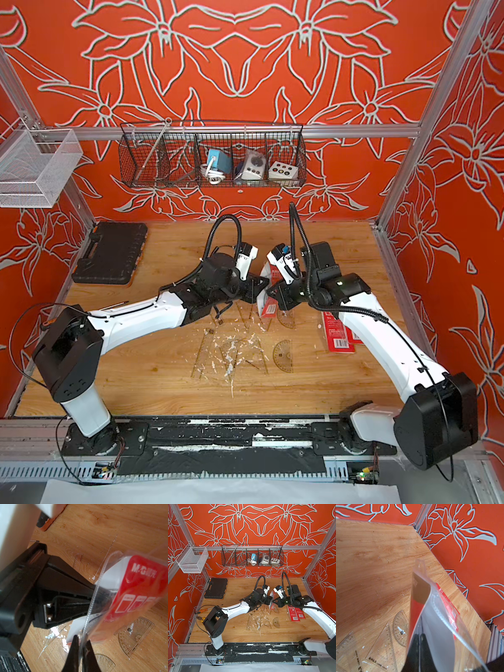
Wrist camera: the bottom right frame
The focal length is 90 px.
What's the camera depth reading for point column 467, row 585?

~55.8 centimeters

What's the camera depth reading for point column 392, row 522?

~49.9 centimeters

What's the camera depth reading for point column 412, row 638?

~8.7 centimeters

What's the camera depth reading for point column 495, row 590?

~47.6 centimeters

